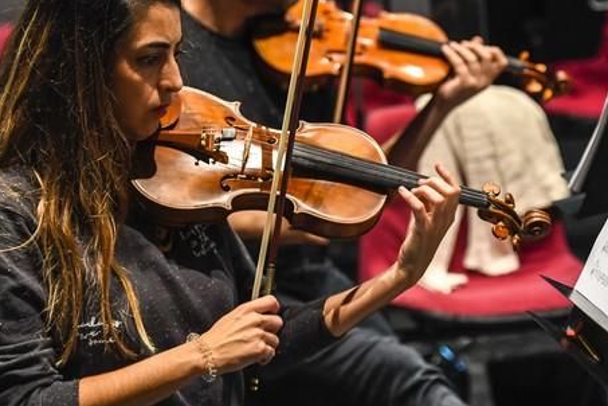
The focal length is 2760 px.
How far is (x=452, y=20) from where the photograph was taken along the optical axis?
27.4 ft

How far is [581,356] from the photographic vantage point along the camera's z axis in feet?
12.5

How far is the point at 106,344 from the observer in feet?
12.3

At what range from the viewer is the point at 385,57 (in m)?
5.71

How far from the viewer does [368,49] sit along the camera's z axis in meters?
5.72

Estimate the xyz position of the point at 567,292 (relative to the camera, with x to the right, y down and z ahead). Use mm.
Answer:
(378, 128, 3961)

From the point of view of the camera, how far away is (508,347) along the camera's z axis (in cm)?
808

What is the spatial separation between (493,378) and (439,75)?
162cm

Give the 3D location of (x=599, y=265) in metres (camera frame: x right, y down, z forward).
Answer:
(0.40, 0.09, 3.76)

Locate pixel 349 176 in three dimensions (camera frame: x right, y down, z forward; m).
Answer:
(0.07, -0.04, 4.16)

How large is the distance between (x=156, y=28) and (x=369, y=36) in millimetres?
1947

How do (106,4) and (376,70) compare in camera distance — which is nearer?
(106,4)

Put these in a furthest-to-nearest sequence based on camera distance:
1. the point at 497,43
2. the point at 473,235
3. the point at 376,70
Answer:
the point at 497,43 → the point at 473,235 → the point at 376,70

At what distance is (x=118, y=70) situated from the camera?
150 inches

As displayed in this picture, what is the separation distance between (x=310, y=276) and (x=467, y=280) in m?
1.35

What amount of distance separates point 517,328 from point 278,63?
124 cm

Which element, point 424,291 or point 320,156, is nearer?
point 320,156

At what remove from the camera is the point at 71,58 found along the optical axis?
378 centimetres

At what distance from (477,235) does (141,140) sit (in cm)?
301

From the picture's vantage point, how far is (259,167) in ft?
13.4

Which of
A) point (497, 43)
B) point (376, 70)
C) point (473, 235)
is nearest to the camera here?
point (376, 70)

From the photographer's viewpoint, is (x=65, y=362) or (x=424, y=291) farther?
(x=424, y=291)

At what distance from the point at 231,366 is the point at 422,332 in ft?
9.72
